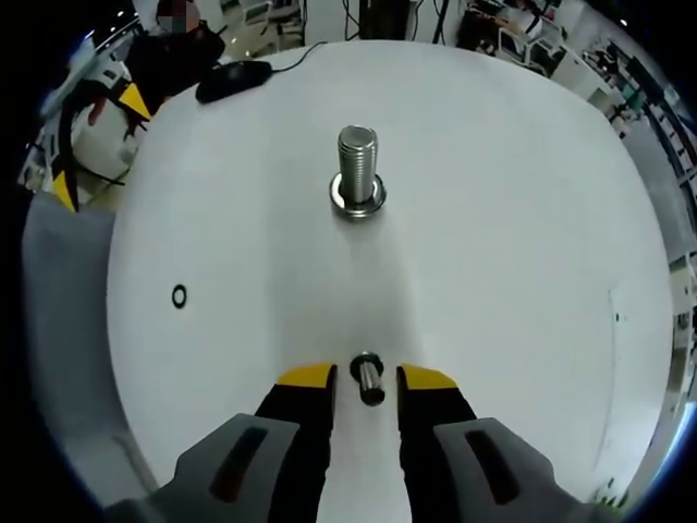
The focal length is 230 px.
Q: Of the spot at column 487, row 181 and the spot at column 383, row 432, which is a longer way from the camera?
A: The spot at column 487, row 181 is more distant.
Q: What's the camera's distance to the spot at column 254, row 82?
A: Maybe 19.1 cm.
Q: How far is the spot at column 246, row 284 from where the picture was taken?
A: Looks like 14.6 cm.
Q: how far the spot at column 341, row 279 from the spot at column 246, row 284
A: approx 6.6 cm
